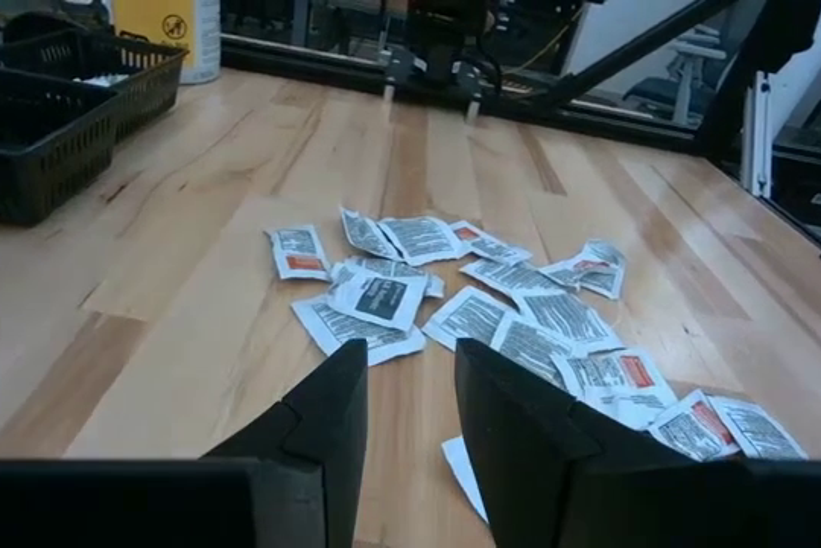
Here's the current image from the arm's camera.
Prompt: If I slice the image with a vertical cut through the gripper, which piece, left or right, would contain the thin white packet located at (485, 245)?
Response: right

Prompt: Which image direction, right or left, takes a centred tool away from the basket located at (20, 128)?
Response: right

